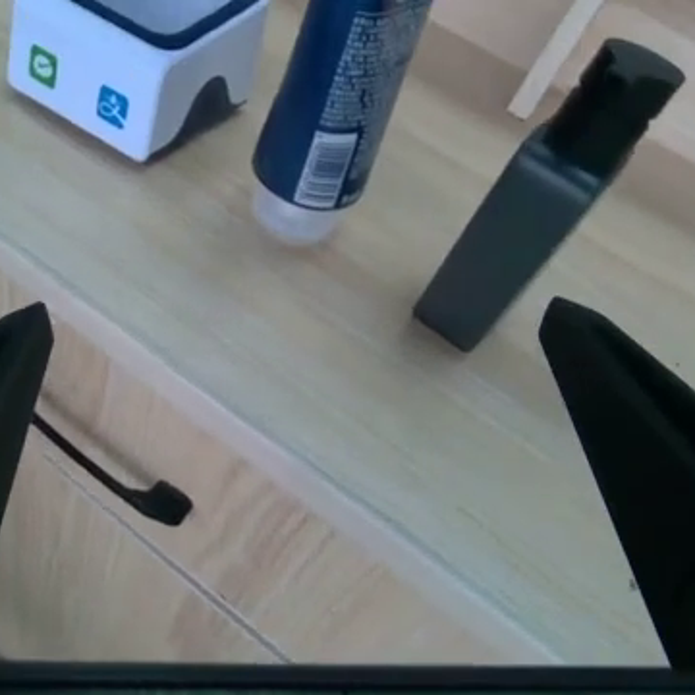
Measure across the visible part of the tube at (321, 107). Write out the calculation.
Physical span ≈ 4.9 cm
Endpoints: (279, 92), (384, 131)
Span in pixels = sqrt((384 - 279)^2 + (131 - 92)^2) = 112 px
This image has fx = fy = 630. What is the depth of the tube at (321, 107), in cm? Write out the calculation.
Distance from the camera = focal length * physical span / span in pixels = 630 * 4.9 / 112 = 27.6 cm
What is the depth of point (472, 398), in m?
0.288
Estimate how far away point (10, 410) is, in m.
0.100
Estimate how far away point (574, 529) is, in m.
0.256
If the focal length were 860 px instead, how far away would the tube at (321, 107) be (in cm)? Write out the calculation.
Distance from the camera = focal length * physical span / span in pixels = 860 * 4.9 / 112 = 37.6 cm
